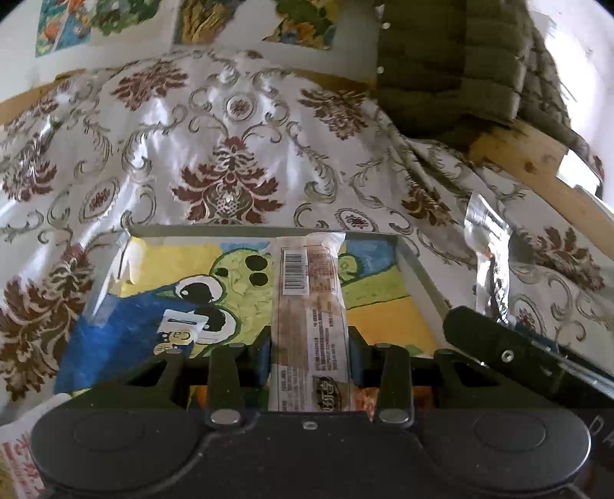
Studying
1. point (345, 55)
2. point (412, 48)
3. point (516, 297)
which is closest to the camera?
point (516, 297)

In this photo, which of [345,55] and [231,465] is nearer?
[231,465]

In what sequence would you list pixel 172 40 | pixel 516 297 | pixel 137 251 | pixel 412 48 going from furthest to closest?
pixel 172 40 → pixel 412 48 → pixel 516 297 → pixel 137 251

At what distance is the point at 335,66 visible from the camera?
2.691 feet

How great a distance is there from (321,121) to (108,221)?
40.0cm

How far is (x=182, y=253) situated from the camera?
11.94 inches

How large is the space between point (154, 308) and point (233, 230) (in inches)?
5.12

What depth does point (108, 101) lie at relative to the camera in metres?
0.36

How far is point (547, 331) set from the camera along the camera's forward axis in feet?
0.92

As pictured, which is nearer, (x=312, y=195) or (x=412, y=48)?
(x=312, y=195)

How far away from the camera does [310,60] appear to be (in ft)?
2.58

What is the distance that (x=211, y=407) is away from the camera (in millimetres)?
61

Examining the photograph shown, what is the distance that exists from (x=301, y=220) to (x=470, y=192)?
315 mm

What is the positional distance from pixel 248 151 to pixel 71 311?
1.141 ft

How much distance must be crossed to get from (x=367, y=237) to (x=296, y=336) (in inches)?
10.29

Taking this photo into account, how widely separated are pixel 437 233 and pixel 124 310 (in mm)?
449

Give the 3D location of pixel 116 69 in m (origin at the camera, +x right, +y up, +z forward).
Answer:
(-0.542, 0.544, 0.518)

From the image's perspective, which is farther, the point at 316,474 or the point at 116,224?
the point at 116,224

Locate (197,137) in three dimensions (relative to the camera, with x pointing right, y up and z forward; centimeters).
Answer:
(-18.0, 20.2, 39.9)

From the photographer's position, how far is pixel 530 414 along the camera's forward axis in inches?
1.89

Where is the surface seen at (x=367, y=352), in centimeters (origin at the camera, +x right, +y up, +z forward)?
(2.1, -3.3, 10.2)

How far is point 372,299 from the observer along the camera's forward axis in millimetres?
314

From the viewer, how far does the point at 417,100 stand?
589 millimetres
